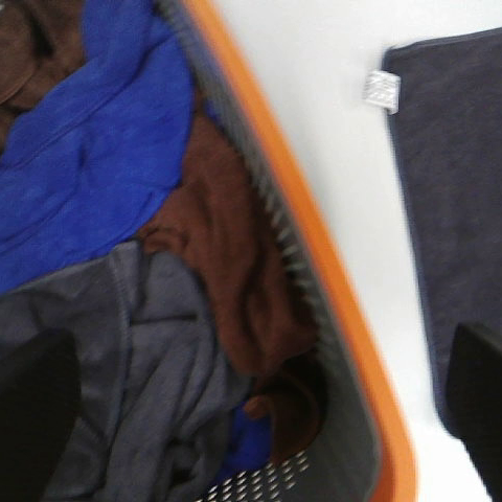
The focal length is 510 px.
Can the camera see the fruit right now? Nope
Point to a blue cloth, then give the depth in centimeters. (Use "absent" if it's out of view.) (x=68, y=178), 36.0 cm
